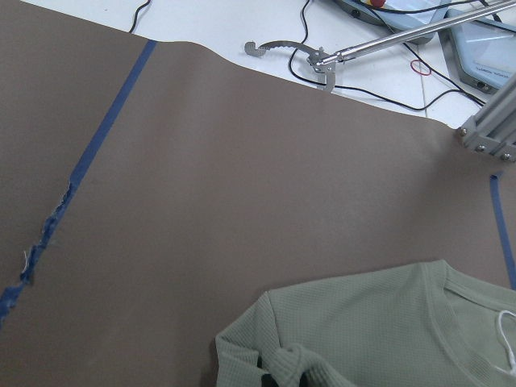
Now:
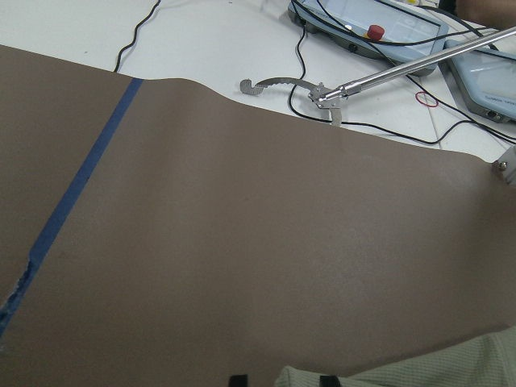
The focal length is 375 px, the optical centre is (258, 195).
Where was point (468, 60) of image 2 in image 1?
[466, 30]
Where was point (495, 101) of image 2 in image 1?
[484, 72]
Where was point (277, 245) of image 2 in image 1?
[260, 185]
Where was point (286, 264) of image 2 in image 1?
[265, 200]
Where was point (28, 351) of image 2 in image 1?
[72, 245]
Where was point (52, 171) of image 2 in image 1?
[83, 116]
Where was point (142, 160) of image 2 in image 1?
[155, 112]
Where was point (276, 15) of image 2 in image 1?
out of view
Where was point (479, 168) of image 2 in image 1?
[444, 133]
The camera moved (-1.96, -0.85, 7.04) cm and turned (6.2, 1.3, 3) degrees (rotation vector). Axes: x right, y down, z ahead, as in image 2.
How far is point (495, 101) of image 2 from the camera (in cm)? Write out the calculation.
Same point in image 1: (484, 72)
Lens distortion: small
Corrected for the turn = (484, 72) rotated by (-6.2, -1.3, -3) degrees = (461, 106)
Disparity in x = 461 − 495 = -34 px
Pixels from centre = 461 − 258 = 203 px
Depth = (focal length × move right − pixels from centre × move ahead) ÷ disparity = (375 × (-1.96) − 203 × 7.04) ÷ (-34) = (-735 − 1429.12) ÷ (-34) = -2164.12 ÷ (-34) = 63.7 cm
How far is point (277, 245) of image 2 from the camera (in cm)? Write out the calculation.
Same point in image 1: (260, 185)
Lens distortion: small
Corrected for the turn = (260, 185) rotated by (-6.2, -1.3, -3) degrees = (252, 226)
Disparity in x = 252 − 277 = -25 px
Pixels from centre = 252 − 258 = -6 px
Depth = (focal length × move right − pixels from centre × move ahead) ÷ disparity = (375 × (-1.96) − (-6) × 7.04) ÷ (-25) = (-735 − (-42.24)) ÷ (-25) = -692.76 ÷ (-25) = 27.7 cm
